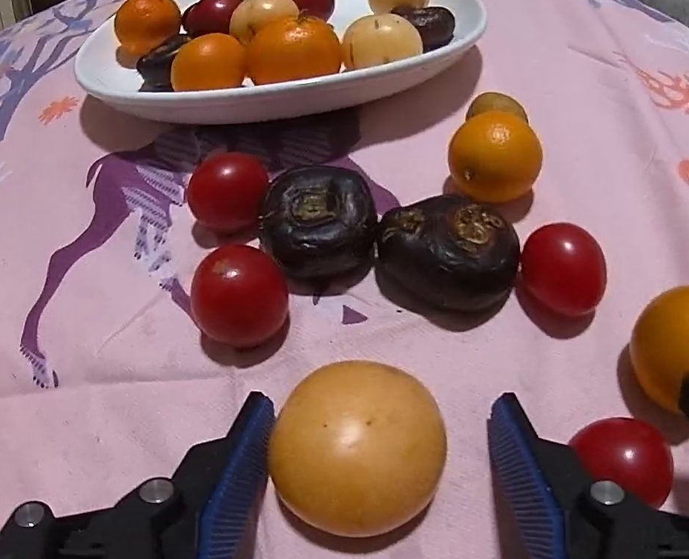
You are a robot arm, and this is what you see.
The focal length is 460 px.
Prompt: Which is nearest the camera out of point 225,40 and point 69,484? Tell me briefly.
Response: I'd say point 69,484.

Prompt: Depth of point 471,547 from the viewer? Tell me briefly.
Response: Estimated at 0.098 m.

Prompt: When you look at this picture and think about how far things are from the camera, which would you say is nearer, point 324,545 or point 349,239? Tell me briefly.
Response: point 324,545

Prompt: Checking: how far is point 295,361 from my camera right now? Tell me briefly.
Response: Somewhere near 0.134 m.

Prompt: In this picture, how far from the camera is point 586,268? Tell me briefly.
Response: Around 0.125 m.

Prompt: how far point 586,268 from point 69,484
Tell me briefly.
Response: About 0.171 m.

